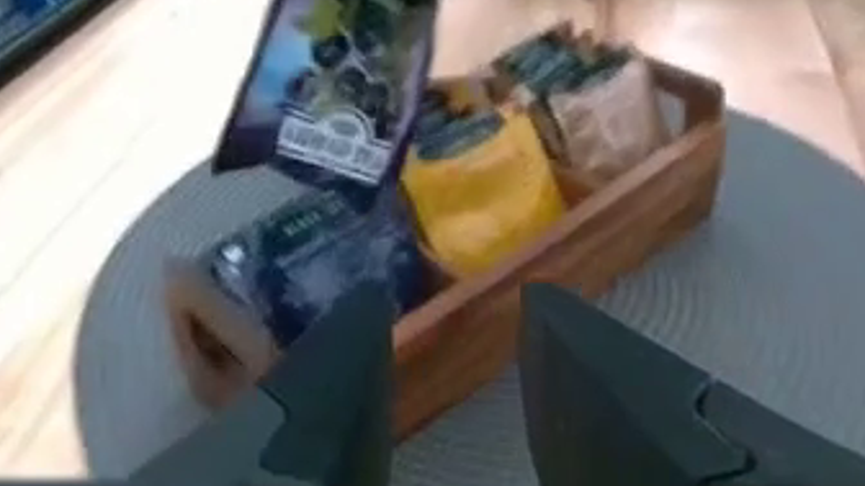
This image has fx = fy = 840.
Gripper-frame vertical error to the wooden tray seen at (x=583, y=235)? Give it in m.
0.075 metres down

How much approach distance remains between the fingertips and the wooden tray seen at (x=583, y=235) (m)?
0.197 metres

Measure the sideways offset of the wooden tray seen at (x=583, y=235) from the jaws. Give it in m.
0.066 metres to the right

